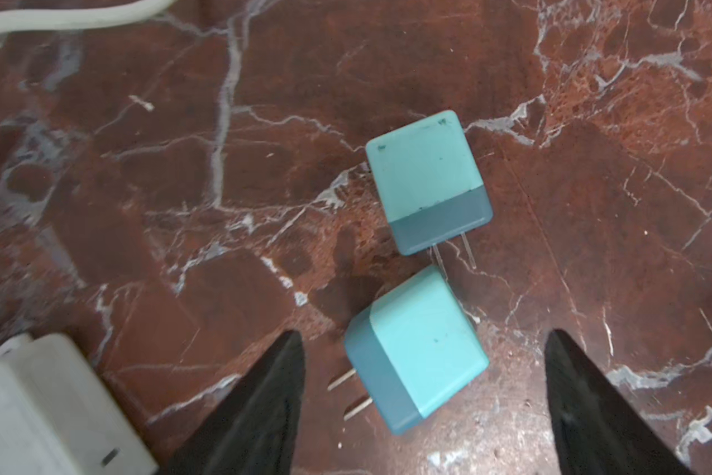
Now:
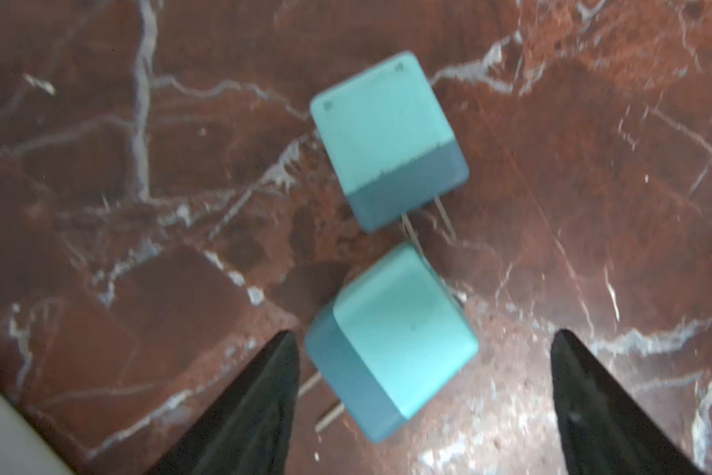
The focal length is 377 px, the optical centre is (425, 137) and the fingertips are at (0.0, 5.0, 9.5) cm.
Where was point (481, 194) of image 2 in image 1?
[499, 231]
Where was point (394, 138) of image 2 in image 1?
[433, 181]
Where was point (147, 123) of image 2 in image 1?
[225, 143]
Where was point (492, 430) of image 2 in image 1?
[493, 440]
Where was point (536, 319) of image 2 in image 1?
[539, 346]
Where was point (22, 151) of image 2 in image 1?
[121, 156]
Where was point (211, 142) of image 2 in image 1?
[276, 164]
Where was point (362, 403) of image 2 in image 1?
[388, 399]
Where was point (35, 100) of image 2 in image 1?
[136, 115]
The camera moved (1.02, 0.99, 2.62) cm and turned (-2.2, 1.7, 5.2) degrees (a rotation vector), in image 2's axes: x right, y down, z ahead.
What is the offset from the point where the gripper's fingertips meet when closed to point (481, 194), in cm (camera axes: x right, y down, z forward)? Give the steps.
Same point in image 1: (499, 231)
Lens distortion: small, but non-square pixels can throw off triangulation
Estimated depth ≈ 15.2 cm
Right of the camera = (x − centre x) × depth ÷ focal length = (481 − 425) × 15.2 ÷ 377 = 2.3 cm
Down from the camera = (y − centre y) × depth ÷ focal length = (194 − 137) × 15.2 ÷ 377 = 2.3 cm
Offset = (right, down, depth) − fingertips = (2.3, 2.3, 15.2) − (0.0, 5.0, 9.5) = (2.3, -2.7, 5.7) cm
Between the fingers? no
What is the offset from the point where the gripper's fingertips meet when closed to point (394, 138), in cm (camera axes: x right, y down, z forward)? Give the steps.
Same point in image 1: (433, 181)
Lens distortion: small
Without the rotation = (433, 181) rotated by (2.2, -1.7, -5.2) degrees = (425, 166)
Parallax in x = 425 − 394 = 31 px
Pixels from centre = 425 − 425 = 0 px
Depth = (focal length × move right − pixels from centre × move ahead) ÷ parallax = (377 × 1.02 − 0 × 2.62) ÷ 31 = (384.54 − 0) ÷ 31 = 384.54 ÷ 31 = 12.4 cm
Right of the camera = (x − centre x) × depth ÷ focal length = (394 − 425) × 12.4 ÷ 377 = -1.0 cm
Down from the camera = (y − centre y) × depth ÷ focal length = (138 − 137) × 12.4 ÷ 377 = 0.0 cm
Offset = (right, down, depth) − fingertips = (-1.0, 0.0, 12.4) − (0.0, 5.0, 9.5) = (-1.0, -5.0, 2.9) cm
Between the fingers? no
